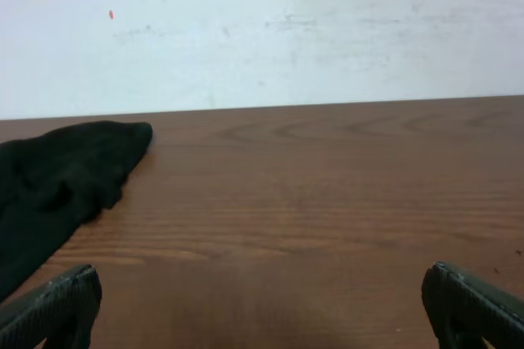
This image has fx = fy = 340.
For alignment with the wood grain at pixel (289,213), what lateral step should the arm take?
Right: 3 cm.
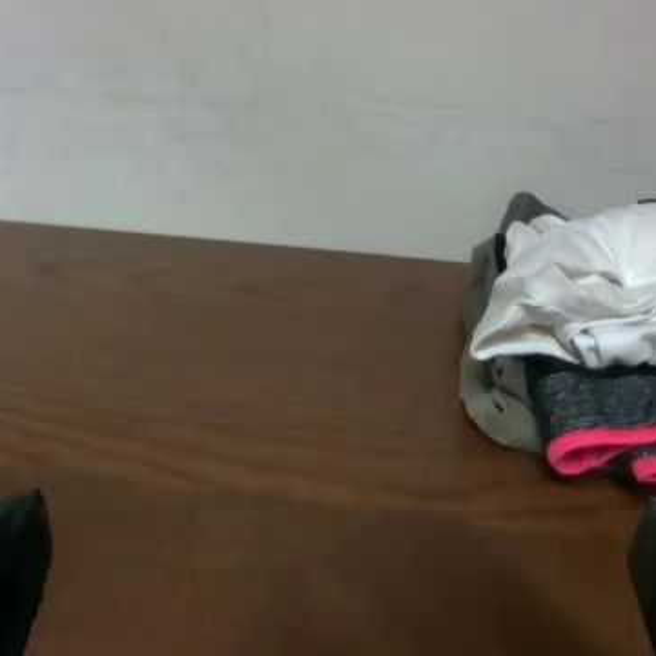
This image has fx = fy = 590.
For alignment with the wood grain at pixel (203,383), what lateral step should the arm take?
Left: 10 cm.
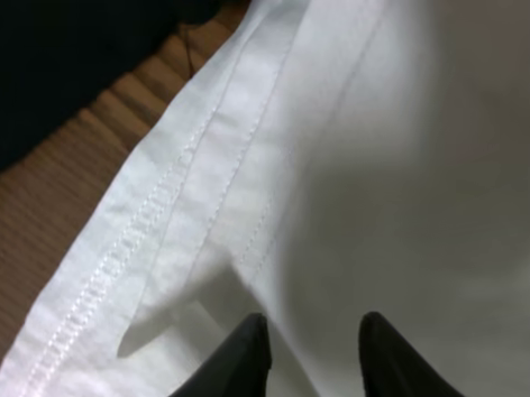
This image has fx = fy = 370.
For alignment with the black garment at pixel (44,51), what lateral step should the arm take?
Left: 8 cm.
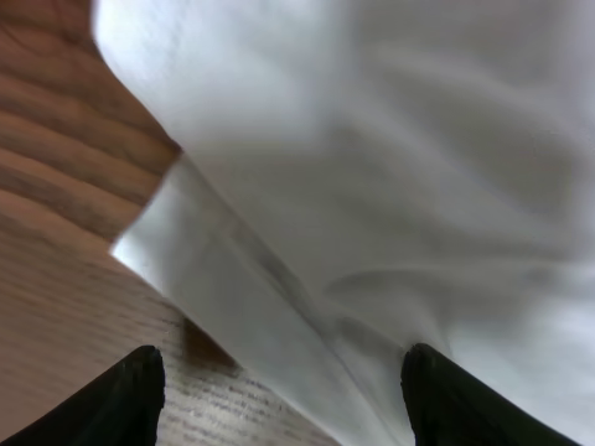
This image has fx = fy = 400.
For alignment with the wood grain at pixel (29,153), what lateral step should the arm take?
Left: 7 cm.
